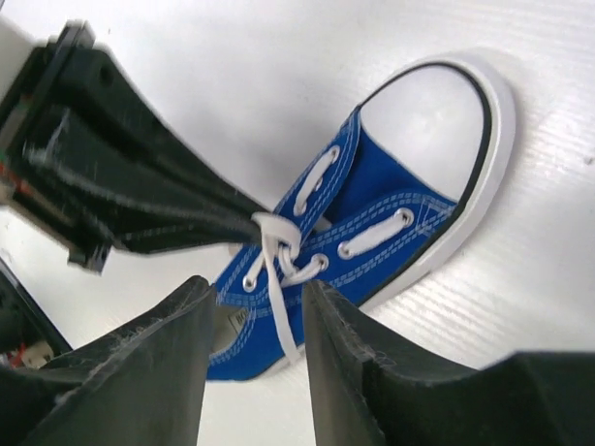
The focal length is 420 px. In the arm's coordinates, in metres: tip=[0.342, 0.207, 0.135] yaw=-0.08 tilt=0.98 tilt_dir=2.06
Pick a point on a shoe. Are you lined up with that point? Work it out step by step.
Shoe: pixel (394, 191)
Spot straight below the gripper: (364, 254)
Error right in the picture ~ 0.013 m
Error up in the picture ~ 0.033 m
Picture right, in the arm's axes = (cos(yaw), sin(yaw)) = (cos(-0.08), sin(-0.08)) = (0.997, -0.080)
Picture up, in the arm's axes = (-sin(yaw), cos(yaw)) = (0.080, 0.997)
Move = error right * picture right + error up * picture up = 0.013 * (0.997, -0.080) + 0.033 * (0.080, 0.997) = (0.016, 0.032) m
New position = tip + move = (0.342, 0.207) + (0.016, 0.032) = (0.358, 0.239) m
Distance to move = sqrt(0.016**2 + 0.032**2) = 0.036 m
Lined up (within 0.02 m)? 0.036 >= 0.02, so no
